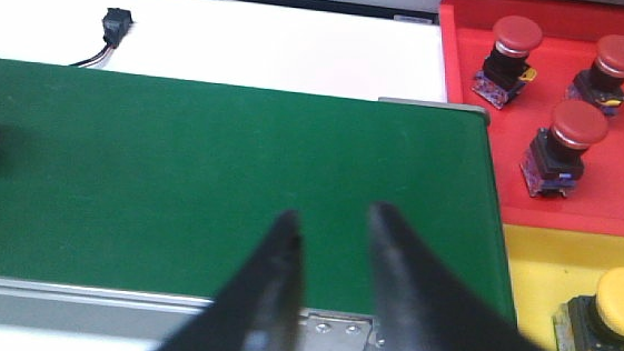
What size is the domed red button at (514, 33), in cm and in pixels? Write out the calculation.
Physical size ≈ 3.6 cm
Edge pixels: (494, 33), (541, 33)
Apparent size = 541 − 494 = 47 px
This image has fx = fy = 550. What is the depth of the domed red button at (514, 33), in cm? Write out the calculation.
Depth = focal length × physical size ÷ apparent size = 550 × 3.6 ÷ 47 = 42.1 cm
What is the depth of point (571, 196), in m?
0.420
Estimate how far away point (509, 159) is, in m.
0.439
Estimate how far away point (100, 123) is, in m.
0.346
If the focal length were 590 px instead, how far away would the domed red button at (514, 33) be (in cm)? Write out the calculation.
Depth = focal length × physical size ÷ apparent size = 590 × 3.6 ÷ 47 = 45.2 cm
